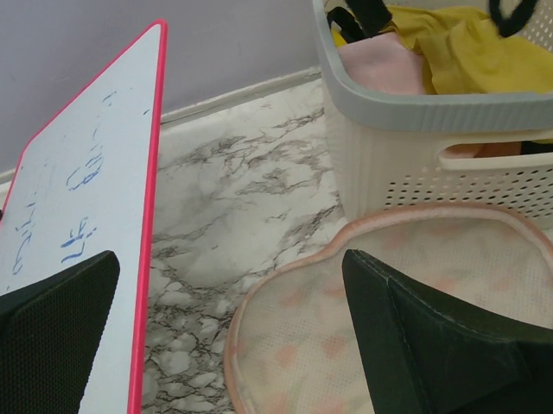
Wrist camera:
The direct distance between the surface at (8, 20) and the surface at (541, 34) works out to 62 cm.
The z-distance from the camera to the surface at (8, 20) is 42 cm.
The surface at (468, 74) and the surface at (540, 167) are 9 cm apart.
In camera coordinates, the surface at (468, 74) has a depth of 32 cm.
